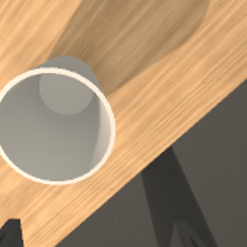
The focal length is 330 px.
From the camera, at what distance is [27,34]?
28.6 centimetres

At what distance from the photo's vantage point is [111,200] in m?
1.465

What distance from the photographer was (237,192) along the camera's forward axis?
1.496 metres

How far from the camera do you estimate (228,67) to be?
311 millimetres

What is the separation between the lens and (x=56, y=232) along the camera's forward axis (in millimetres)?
362
